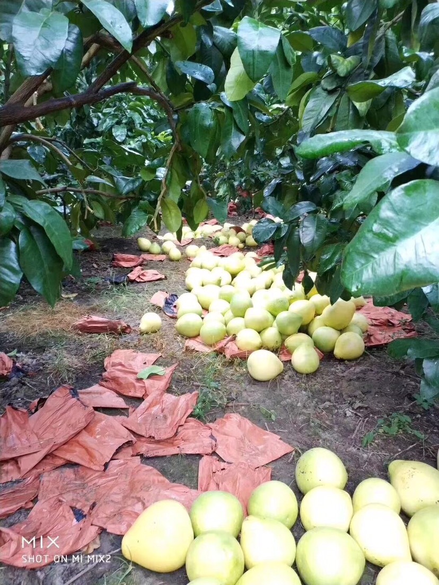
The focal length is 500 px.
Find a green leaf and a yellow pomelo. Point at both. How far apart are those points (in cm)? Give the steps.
Green leaf: pixel (347, 142), depth ≈ 52.6 cm
Yellow pomelo: pixel (159, 537), depth ≈ 91.7 cm
Offset in the image plane ≈ 65.2 cm
Depth offset = 91.7 − 52.6 = 39.1 cm
Total distance = √(offset in the image plane² + depth offset²) = √(65.2² + 39.1²) = 76.0 cm
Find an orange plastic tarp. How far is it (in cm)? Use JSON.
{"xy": [246, 442], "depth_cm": 123.1}
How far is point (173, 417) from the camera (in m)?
1.29
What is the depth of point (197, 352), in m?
1.70
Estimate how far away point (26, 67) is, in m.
0.67
